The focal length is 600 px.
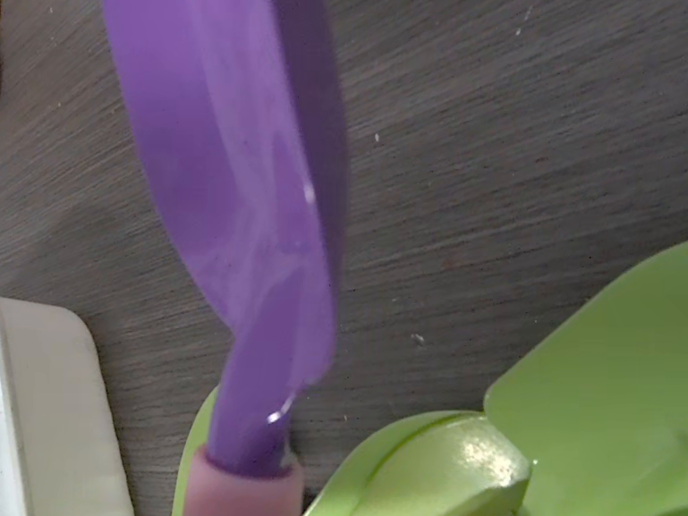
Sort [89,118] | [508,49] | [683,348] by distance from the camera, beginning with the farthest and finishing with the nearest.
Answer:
[89,118]
[508,49]
[683,348]

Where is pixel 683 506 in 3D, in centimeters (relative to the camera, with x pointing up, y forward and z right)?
(-5.6, 16.7, 8.0)

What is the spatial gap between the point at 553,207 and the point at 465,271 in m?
0.03

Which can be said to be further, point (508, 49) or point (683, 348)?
point (508, 49)

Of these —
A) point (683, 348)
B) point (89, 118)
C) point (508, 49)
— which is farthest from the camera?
point (89, 118)

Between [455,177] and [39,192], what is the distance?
0.970 ft

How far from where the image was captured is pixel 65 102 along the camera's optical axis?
1.212 feet

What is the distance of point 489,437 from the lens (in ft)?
0.62

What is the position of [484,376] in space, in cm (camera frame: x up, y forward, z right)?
(-3.4, 20.1, 4.1)

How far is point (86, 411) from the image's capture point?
272 mm

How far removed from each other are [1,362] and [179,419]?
0.08 metres

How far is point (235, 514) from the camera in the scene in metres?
0.08

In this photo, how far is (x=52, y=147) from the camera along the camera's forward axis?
37.4 centimetres

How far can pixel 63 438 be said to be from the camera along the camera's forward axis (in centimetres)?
25.4

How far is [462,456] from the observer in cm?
19.2

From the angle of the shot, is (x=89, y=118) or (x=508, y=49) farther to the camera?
(x=89, y=118)

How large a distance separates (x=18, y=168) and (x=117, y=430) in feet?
0.70

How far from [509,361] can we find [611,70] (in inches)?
3.31

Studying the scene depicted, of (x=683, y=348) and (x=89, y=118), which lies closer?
(x=683, y=348)

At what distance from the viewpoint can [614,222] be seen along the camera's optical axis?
184 mm

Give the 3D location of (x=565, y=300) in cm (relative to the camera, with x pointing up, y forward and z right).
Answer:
(-1.1, 19.0, 6.1)

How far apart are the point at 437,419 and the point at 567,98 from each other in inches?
3.88

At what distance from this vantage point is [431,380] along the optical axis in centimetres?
21.0
